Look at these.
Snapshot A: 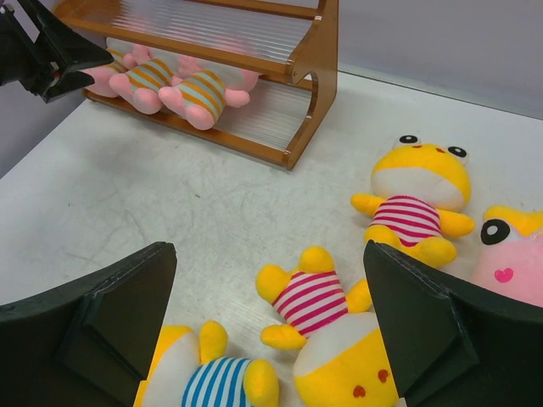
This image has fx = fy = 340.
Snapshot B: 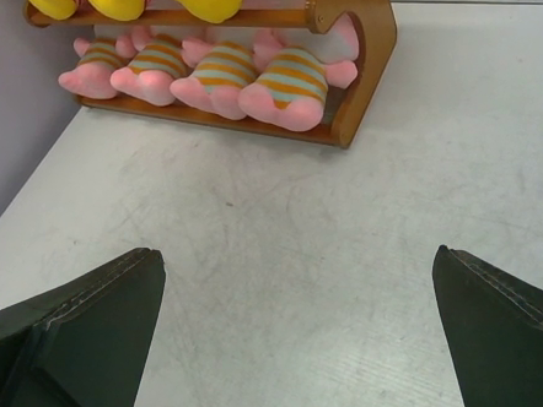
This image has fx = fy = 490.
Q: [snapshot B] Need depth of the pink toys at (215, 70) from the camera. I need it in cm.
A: The camera is 58.1 cm from the pink toys at (215, 70).
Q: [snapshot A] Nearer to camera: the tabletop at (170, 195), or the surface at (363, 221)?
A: That's the surface at (363, 221).
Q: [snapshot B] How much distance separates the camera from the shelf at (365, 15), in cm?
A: Somewhere near 52.4 cm.
